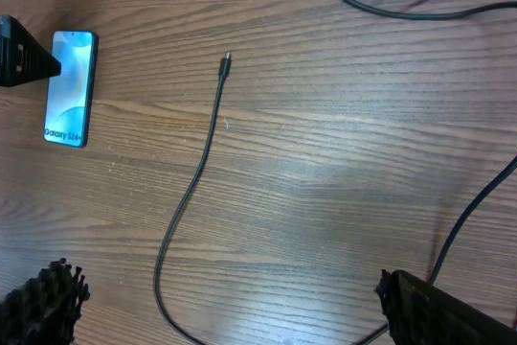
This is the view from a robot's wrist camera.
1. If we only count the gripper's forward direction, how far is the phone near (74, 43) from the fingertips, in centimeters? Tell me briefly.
Estimated 38.2 cm.
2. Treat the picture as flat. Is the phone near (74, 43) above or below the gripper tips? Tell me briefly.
The phone near (74, 43) appears above the gripper tips in the picture.
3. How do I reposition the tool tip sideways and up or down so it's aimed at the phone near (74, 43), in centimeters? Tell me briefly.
22.4 cm left and 5.4 cm up.
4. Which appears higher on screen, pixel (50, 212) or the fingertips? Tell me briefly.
In the picture, pixel (50, 212) appears higher than the fingertips.
